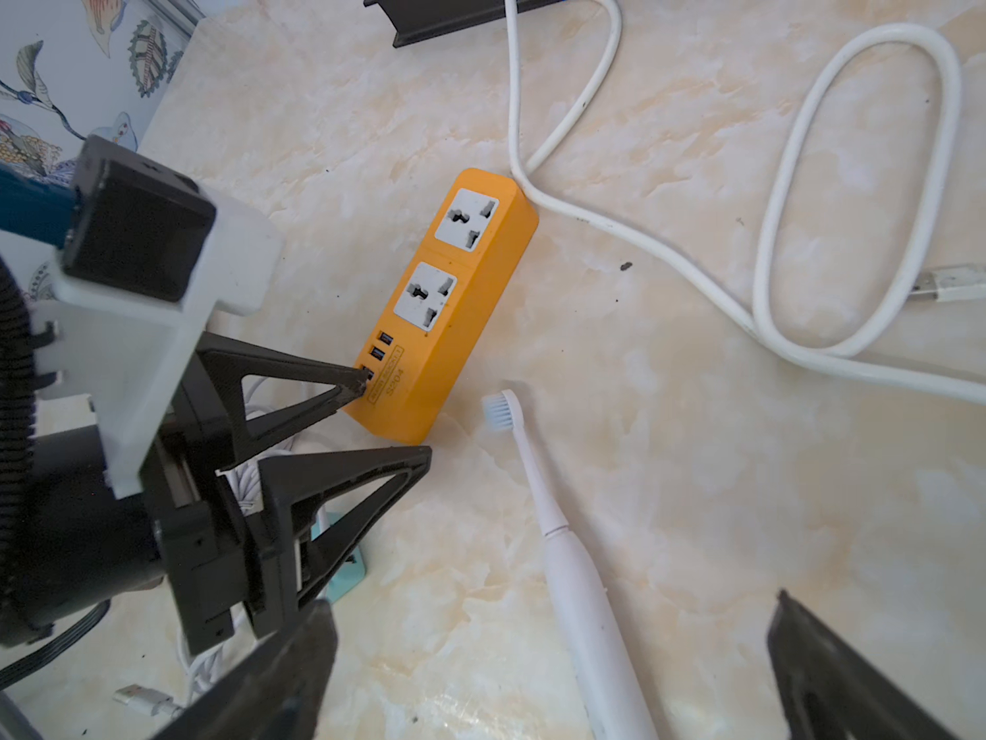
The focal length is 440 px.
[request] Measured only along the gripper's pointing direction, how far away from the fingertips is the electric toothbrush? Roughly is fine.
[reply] 0.08 m
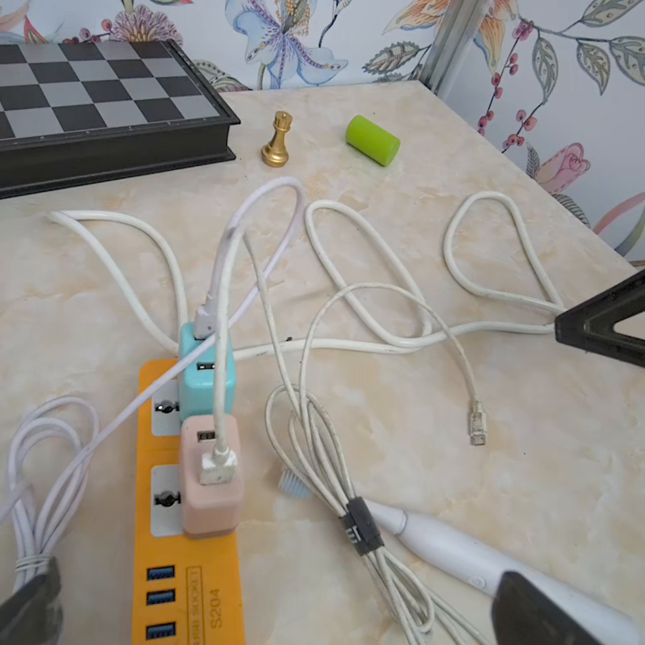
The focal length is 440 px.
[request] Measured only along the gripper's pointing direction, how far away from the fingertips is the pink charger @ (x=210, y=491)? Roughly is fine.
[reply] 0.08 m
